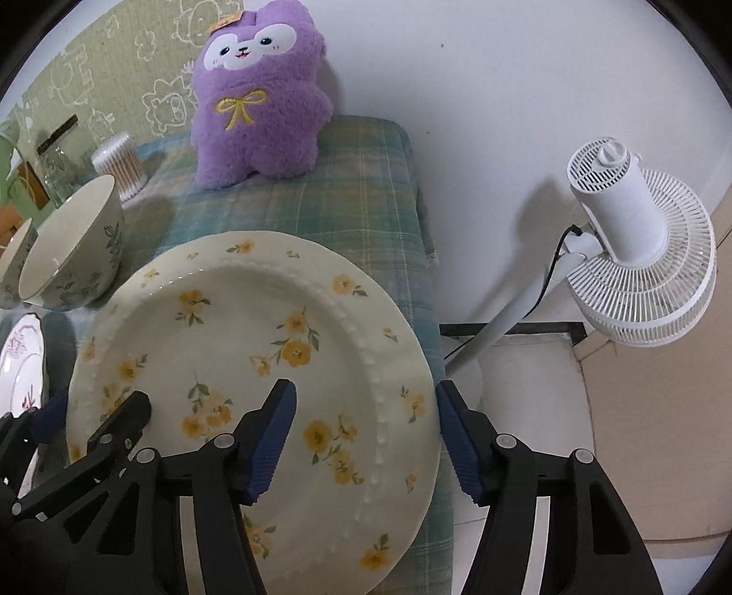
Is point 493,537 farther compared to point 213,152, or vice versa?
point 213,152

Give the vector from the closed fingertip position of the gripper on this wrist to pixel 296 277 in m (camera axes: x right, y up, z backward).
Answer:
(-0.036, 0.055, -0.012)

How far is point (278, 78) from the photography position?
16.8 centimetres

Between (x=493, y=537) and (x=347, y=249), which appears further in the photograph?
(x=347, y=249)

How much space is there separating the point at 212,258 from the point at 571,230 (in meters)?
0.39

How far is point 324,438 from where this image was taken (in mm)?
122

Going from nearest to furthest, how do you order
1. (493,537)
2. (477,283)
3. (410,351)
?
(493,537) < (410,351) < (477,283)

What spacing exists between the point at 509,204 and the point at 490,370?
25.56 inches

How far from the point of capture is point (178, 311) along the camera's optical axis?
142mm

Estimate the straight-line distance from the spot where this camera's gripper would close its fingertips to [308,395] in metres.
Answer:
0.03

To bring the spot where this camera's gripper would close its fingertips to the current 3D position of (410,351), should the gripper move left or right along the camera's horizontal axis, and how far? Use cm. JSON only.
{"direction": "right", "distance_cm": 1.9}

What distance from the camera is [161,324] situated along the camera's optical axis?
13.7cm

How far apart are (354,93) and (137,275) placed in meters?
0.32

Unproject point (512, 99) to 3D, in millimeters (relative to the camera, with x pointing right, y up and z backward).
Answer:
(203, 293, -261)

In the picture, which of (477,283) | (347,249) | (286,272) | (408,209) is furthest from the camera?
(477,283)

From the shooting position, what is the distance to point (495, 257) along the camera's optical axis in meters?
0.58

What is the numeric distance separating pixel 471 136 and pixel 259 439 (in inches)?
16.93

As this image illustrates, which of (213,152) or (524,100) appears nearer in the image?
(213,152)

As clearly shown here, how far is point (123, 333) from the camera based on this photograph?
12.2 cm

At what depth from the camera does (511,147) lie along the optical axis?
334 millimetres

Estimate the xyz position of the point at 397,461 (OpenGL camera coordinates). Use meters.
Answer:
(0.013, -0.058, -0.101)

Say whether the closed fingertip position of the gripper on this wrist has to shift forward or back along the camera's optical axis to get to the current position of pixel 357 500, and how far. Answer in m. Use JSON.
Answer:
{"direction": "back", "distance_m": 0.034}

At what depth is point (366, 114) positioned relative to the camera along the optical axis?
30.6 centimetres

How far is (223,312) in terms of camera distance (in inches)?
5.82

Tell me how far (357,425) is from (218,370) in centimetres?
8.2

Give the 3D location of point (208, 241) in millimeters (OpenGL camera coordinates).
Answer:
(-93, 43, -147)
